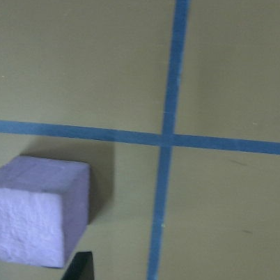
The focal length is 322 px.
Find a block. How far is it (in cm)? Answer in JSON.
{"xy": [35, 211], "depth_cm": 20.4}
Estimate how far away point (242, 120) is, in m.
0.249
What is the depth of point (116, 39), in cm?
23.5
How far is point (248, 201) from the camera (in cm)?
26.8
